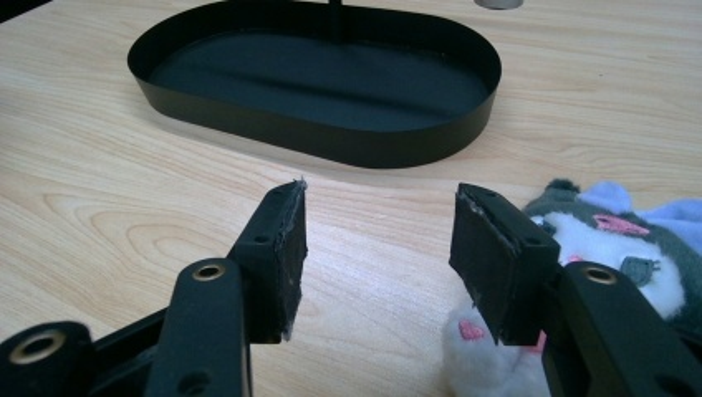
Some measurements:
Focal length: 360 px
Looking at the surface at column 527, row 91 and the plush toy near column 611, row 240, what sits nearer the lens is the plush toy near column 611, row 240.
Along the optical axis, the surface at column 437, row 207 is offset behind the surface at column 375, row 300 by 1.3 in.
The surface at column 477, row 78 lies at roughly 10.9 in from the camera.
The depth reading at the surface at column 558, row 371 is 2.6 in.
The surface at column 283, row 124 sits 8.9 in from the camera.
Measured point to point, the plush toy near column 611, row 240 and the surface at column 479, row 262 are 2.8 in apart.
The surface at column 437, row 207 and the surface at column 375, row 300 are 2.6 in apart.
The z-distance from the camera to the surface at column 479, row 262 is 3.5 in.
